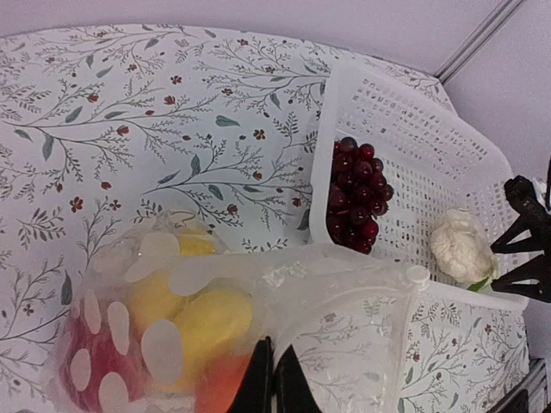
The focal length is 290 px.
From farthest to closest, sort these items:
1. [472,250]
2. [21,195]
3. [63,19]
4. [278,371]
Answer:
[63,19] → [472,250] → [21,195] → [278,371]

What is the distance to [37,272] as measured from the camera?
0.225 meters

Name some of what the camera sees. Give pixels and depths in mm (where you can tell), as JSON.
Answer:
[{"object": "zipper", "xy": [417, 274]}, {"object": "red pepper", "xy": [87, 371]}, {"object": "zip-top bag", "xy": [344, 301]}, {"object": "orange fruit", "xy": [225, 391]}, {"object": "worktop", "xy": [130, 129], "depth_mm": 317}]

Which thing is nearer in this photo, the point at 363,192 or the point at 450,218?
the point at 363,192

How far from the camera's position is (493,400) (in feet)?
1.036

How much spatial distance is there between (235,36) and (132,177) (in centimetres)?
30.1

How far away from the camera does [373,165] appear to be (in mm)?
322

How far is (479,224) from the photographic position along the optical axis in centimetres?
33.7

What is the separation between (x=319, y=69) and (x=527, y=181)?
36.8 cm

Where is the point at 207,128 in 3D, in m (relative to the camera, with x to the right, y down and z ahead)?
(-0.081, -0.091, 0.348)

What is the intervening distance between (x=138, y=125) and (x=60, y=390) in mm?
305

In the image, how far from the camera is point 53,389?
18.7 cm

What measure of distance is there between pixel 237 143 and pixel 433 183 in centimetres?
32.3

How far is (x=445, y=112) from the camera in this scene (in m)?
0.358

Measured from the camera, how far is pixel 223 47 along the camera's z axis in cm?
41.6

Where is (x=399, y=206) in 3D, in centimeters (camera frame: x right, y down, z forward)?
(18.0, 0.6, 39.1)

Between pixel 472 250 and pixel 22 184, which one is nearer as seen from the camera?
pixel 22 184

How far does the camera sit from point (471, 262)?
301 millimetres
